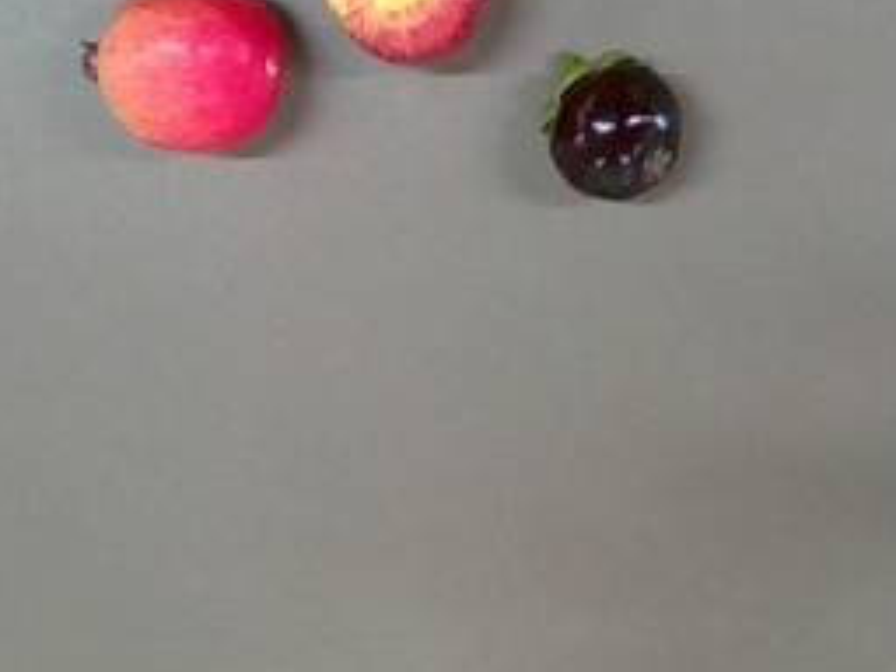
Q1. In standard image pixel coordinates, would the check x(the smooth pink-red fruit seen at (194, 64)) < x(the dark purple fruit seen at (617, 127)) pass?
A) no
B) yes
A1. B) yes

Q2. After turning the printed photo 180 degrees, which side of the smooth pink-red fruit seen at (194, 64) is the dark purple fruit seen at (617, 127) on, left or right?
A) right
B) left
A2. B) left

